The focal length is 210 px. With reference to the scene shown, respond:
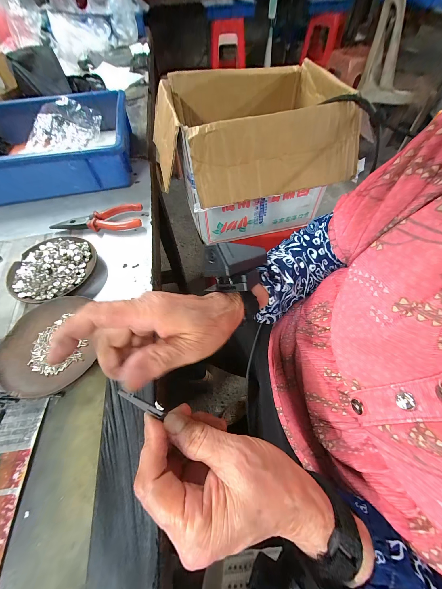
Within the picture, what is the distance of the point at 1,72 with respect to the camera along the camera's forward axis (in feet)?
2.342

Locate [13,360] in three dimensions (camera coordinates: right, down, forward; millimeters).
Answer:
(-224, 72, 226)

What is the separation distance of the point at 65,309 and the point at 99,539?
0.222 m

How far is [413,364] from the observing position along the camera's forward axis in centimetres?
15.2

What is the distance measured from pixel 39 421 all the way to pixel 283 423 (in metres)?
0.280

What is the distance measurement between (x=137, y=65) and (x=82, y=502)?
4.223ft

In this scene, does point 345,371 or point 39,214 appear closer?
point 345,371

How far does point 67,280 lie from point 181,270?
1.763ft

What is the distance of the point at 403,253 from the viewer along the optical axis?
159 mm

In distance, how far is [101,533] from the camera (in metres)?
0.151

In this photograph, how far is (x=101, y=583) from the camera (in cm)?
13.9

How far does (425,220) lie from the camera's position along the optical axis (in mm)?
149

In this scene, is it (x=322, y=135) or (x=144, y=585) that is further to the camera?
(x=322, y=135)

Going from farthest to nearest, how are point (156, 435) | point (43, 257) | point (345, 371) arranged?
1. point (43, 257)
2. point (345, 371)
3. point (156, 435)

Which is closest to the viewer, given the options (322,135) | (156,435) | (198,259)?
(156,435)

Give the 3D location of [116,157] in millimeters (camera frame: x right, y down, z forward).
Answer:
(-177, -229, 373)

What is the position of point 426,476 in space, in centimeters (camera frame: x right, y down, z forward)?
(13.5, 12.0, 13.3)

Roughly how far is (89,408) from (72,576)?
115 millimetres

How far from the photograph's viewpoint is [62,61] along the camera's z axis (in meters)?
0.835

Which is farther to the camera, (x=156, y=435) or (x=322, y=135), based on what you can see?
(x=322, y=135)

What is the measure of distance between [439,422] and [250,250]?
0.615ft

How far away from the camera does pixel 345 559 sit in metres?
0.123

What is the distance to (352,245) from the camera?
8.67 inches
